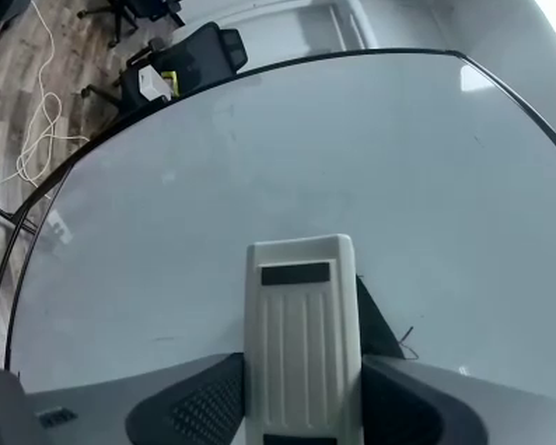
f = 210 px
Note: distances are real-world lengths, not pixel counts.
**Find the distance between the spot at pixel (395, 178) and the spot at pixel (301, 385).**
~15.4 cm.

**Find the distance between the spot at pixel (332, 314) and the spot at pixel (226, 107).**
~30.9 cm.

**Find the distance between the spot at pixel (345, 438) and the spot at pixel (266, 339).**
~5.3 cm.

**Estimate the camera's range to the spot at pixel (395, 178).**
~15.1 cm.

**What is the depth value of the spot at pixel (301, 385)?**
~6.8 cm.

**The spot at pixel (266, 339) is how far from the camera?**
~7.9 cm.

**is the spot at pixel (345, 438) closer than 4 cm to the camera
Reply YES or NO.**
NO.

